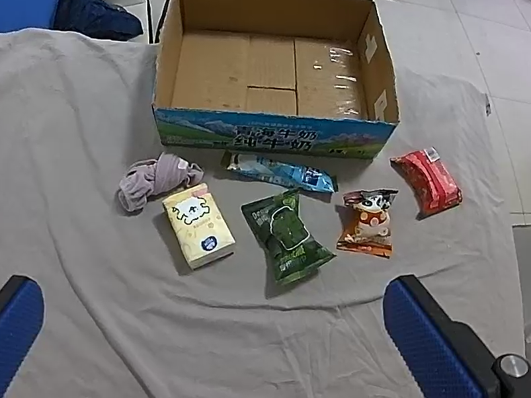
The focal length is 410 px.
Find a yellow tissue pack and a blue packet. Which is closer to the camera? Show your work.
Yellow tissue pack: at (199, 228), depth ≈ 50.7 cm
Blue packet: at (277, 172), depth ≈ 56.9 cm
Comparison: 50.7 < 56.9
Closer: yellow tissue pack
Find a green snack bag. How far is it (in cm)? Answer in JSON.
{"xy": [285, 238], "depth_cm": 50.4}
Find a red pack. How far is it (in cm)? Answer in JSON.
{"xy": [428, 181], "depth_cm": 54.7}
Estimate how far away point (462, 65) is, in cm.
164.1
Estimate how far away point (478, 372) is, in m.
0.07
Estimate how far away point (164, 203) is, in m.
0.52
